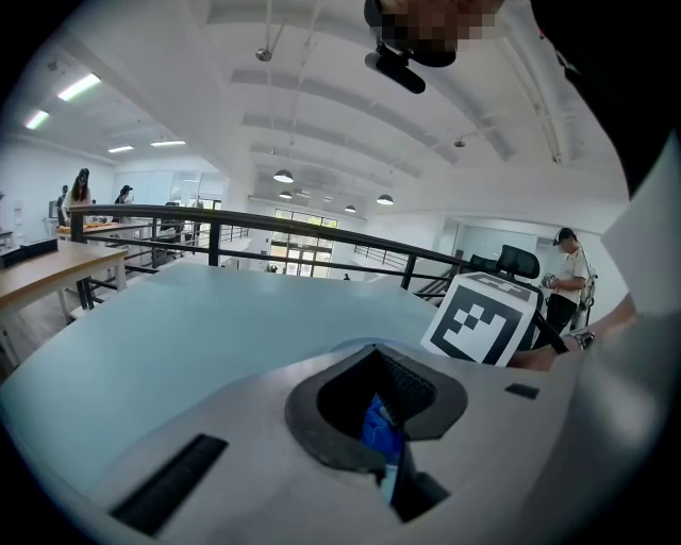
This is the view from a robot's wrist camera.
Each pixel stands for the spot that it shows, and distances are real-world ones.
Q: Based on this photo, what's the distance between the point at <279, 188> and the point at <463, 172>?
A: Close to 660.4 centimetres.
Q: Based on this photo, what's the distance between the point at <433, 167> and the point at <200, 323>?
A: Close to 592.5 centimetres.
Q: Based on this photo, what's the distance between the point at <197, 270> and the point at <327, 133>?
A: Close to 483.6 centimetres.
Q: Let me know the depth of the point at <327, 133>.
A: The point at <327, 133> sits about 367.2 centimetres away.
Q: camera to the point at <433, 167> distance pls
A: Roughly 405.4 centimetres.
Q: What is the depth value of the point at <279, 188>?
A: Roughly 611.4 centimetres.
